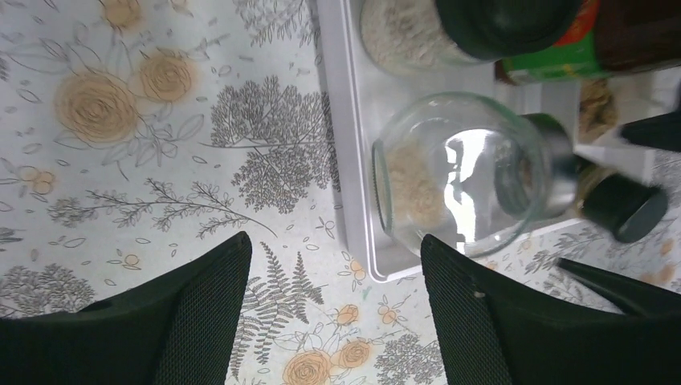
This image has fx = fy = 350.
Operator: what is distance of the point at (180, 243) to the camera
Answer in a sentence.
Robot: It's roughly 22.4 centimeters from the lens.
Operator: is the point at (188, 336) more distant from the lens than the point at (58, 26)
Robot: No.
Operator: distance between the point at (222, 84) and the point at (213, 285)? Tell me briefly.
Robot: Straight line: 14.8 centimeters.
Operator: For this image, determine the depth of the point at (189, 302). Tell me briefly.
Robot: 8.6 centimeters from the camera.
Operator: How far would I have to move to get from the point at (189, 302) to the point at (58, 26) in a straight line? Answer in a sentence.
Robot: It comes to 18.5 centimeters.
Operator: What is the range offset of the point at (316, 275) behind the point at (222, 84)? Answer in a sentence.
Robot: It's 5.1 centimeters deeper.
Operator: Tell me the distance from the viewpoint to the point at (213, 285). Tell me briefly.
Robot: Roughly 10.3 centimeters from the viewpoint.
